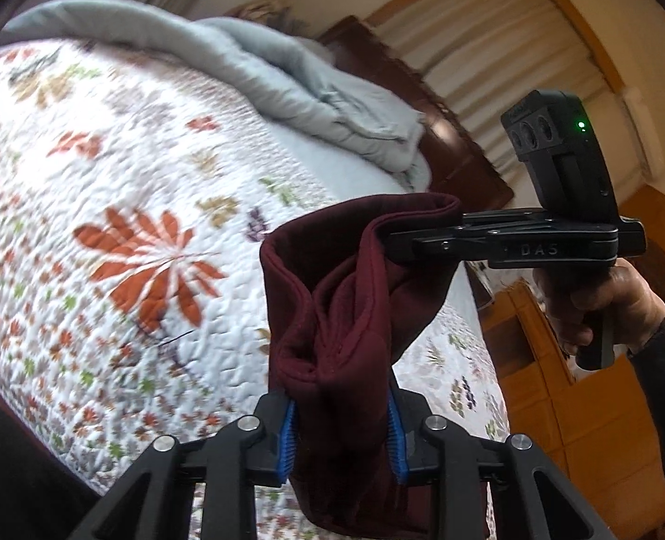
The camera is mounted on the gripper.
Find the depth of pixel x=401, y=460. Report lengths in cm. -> 6.1 cm
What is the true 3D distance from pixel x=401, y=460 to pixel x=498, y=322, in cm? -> 253.8 cm
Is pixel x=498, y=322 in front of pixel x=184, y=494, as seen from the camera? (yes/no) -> no
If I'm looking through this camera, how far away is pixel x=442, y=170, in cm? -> 180.7 cm
